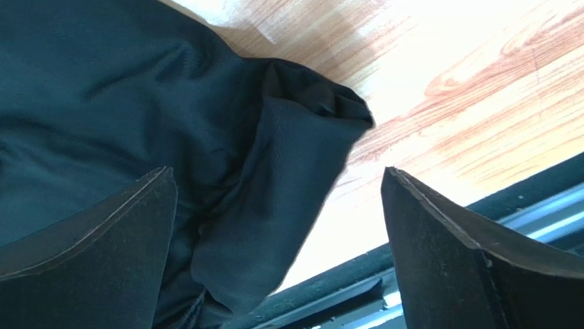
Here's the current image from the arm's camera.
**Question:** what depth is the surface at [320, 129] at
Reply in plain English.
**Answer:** About 0.190 meters from the camera.

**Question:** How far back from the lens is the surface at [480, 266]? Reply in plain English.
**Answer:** Around 0.078 meters.

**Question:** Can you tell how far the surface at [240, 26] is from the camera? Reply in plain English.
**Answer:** Close to 0.204 meters.

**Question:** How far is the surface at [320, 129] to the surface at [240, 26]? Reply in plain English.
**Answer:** 0.063 meters or so.

